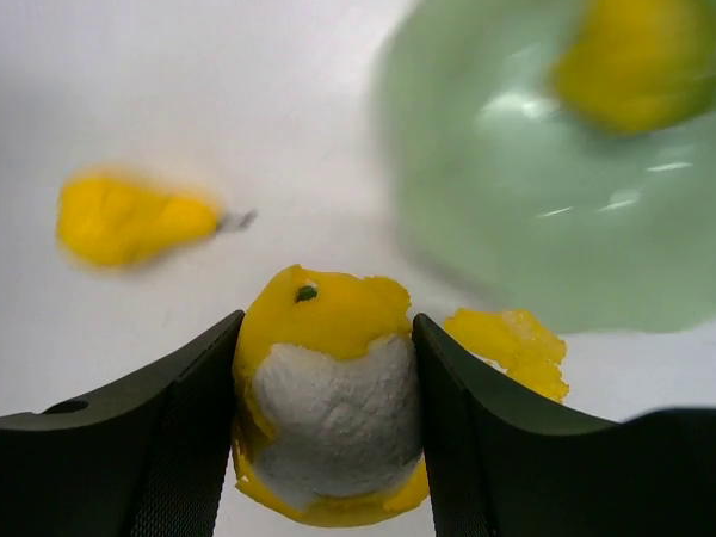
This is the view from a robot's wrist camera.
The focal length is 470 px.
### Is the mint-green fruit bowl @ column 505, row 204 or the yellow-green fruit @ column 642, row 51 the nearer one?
The yellow-green fruit

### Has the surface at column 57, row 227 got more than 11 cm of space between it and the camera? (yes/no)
Yes

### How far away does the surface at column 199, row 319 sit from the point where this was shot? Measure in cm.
32.5 cm

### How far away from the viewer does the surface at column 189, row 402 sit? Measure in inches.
3.7 in

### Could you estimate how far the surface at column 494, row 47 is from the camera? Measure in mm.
268 mm

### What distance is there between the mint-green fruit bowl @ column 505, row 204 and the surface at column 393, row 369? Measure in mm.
197 mm

